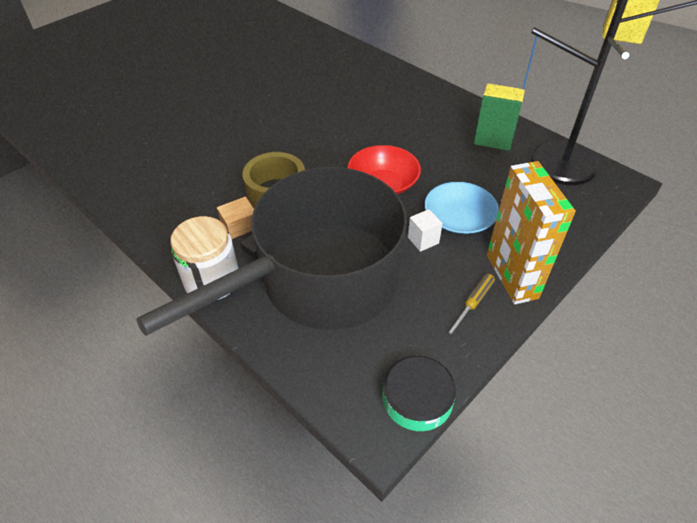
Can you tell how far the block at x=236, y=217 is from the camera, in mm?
842 mm
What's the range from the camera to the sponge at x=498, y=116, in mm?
895 mm
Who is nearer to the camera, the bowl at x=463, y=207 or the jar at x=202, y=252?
the jar
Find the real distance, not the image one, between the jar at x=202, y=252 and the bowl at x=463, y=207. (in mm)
417 mm
